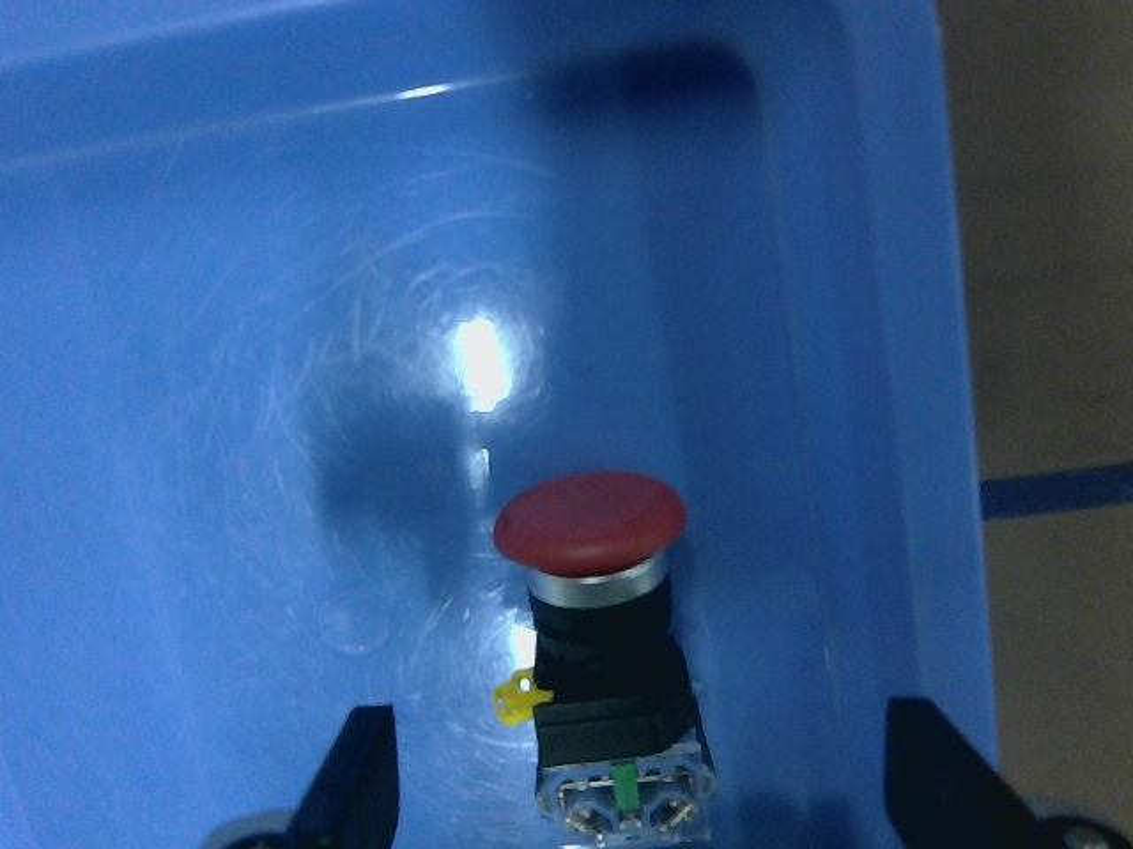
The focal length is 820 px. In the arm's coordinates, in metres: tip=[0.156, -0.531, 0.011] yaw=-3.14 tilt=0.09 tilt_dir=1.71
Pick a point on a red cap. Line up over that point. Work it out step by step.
Red cap: pixel (595, 522)
Going straight down, the gripper lands at: (635, 721)
Offset right in the image: about -0.007 m
Offset up in the image: about 0.037 m
Image right, in the arm's axes = (cos(yaw), sin(yaw)) = (cos(-3.14), sin(-3.14)) = (-1.000, -0.002)
Image up, in the arm's axes = (-sin(yaw), cos(yaw)) = (0.002, -1.000)
Move = offset right * image right + offset up * image up = -0.007 * (-1.000, -0.002) + 0.037 * (0.002, -1.000) = (0.007, -0.037) m
Goal = tip + move = (0.156, -0.531) + (0.007, -0.037) = (0.163, -0.568) m
Length of the move = sqrt(0.007^2 + (-0.037)^2) = 0.038 m
Already lined up (within 0.02 m)? 0.038 >= 0.02, so no
